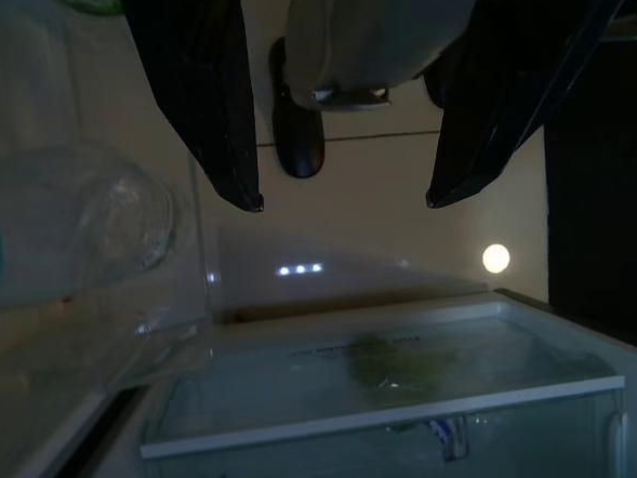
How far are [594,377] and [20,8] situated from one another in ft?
1.77

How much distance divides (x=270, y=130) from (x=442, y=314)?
1.199 feet

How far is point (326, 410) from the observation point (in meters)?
0.38

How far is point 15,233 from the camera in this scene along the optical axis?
11.6cm

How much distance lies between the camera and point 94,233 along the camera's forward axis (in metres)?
0.14

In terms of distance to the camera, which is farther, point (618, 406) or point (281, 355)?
point (281, 355)

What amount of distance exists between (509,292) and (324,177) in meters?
0.33

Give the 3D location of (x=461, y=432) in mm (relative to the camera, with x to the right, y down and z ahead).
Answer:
(167, 226, 493)

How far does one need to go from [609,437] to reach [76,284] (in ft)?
1.59

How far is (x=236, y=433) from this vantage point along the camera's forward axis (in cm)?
34.8

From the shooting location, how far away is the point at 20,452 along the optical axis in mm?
150

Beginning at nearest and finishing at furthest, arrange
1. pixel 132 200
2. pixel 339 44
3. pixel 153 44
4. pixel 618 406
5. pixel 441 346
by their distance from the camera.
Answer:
pixel 153 44 → pixel 132 200 → pixel 339 44 → pixel 618 406 → pixel 441 346

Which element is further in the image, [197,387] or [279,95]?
[279,95]

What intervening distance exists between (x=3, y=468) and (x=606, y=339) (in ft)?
1.63

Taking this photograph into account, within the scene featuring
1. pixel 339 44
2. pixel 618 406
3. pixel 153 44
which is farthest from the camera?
pixel 618 406

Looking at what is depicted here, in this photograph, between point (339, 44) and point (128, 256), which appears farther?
point (339, 44)

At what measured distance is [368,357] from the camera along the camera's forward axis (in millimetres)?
509

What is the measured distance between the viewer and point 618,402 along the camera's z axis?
0.40 meters

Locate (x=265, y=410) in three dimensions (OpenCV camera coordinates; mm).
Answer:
(-49, 158, 385)

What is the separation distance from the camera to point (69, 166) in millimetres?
141

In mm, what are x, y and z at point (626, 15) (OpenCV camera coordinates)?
(242, -176, 343)

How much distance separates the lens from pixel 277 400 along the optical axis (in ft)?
1.33

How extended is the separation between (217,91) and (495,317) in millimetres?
618
